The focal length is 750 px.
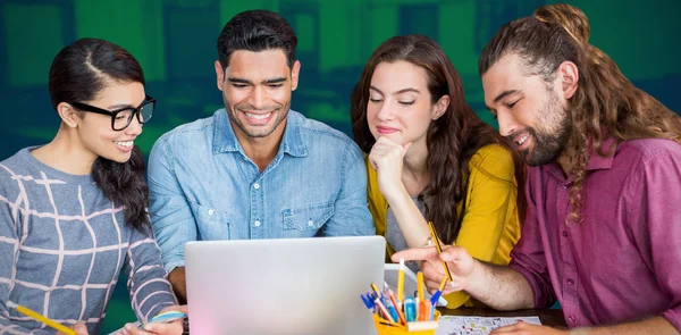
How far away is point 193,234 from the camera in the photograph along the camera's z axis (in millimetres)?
2502

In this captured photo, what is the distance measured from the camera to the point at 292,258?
1.62 meters

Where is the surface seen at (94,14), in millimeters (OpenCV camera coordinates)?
(-1257, -784, 3857)

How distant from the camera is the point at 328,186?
262 cm

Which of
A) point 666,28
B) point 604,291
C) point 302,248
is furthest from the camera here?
point 666,28

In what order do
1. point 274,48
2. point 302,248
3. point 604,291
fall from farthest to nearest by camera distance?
point 274,48, point 604,291, point 302,248

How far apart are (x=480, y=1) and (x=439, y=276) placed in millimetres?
2192

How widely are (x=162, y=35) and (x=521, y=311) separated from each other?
2.55 m

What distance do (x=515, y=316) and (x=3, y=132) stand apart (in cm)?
303

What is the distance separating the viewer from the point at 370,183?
2688mm

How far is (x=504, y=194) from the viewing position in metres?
2.47

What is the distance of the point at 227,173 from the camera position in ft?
8.47

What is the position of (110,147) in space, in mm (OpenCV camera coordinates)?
(-649, -58, 2131)

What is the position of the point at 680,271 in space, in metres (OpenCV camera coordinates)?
(0.80, 0.24, 1.76)

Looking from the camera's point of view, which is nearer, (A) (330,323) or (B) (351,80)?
(A) (330,323)

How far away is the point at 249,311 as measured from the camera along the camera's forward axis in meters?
1.64

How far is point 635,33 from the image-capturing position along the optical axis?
387cm

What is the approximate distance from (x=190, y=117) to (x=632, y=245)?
258 cm

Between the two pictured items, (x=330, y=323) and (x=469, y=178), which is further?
(x=469, y=178)

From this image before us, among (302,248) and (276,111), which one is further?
(276,111)

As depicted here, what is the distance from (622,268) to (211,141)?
139cm

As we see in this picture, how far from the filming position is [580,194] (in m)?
2.00

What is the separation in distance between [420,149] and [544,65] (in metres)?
0.72
